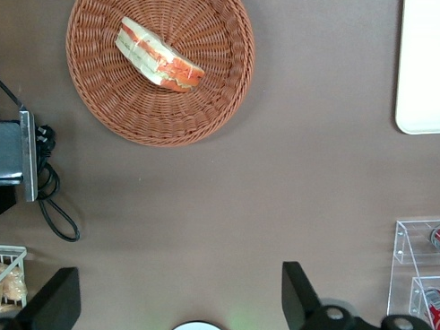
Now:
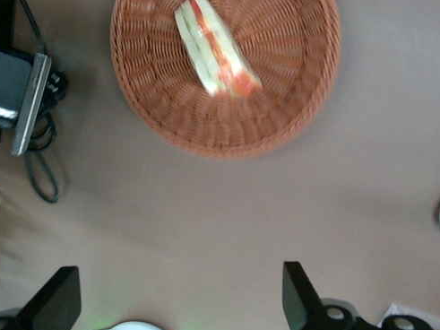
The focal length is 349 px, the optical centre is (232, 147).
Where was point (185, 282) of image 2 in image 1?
[213, 269]
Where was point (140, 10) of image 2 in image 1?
[88, 51]
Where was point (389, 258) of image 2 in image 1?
[373, 178]
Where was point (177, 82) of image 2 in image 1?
[139, 97]
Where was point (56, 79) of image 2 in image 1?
[43, 131]
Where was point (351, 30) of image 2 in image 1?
[257, 2]
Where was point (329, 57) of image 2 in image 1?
[244, 28]
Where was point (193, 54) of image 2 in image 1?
[136, 64]
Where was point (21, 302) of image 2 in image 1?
out of view
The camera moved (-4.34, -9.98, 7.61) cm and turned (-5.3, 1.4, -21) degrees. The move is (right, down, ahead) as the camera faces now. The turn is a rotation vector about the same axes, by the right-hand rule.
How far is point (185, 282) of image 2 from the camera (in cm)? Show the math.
In image 1: (213, 269)
Lens distortion: small
With the camera's turn undone = (213, 269) rotated by (5.3, -1.4, 21) degrees = (169, 219)
Disparity in y = 219 − 282 = -63 px
Pixels from centre = 219 − 147 = 72 px
Depth = (focal length × move down − pixels from centre × move ahead) / disparity = (349 × (-9.98) − 72 × 7.61) / (-63) = (-3483.02 − 547.92) / (-63) = -4030.94 / (-63) = 64.0 cm
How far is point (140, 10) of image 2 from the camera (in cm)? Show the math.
In image 1: (88, 51)
Lens distortion: small
With the camera's turn undone = (88, 51) rotated by (5.3, -1.4, 21) degrees = (125, -35)
Disparity in y = -35 − 10 = -45 px
Pixels from centre = -35 − 147 = -182 px
Depth = (focal length × move down − pixels from centre × move ahead) / disparity = (349 × (-9.98) − (-182) × 7.61) / (-45) = (-3483.02 − (-1385.02)) / (-45) = -2098 / (-45) = 46.6 cm
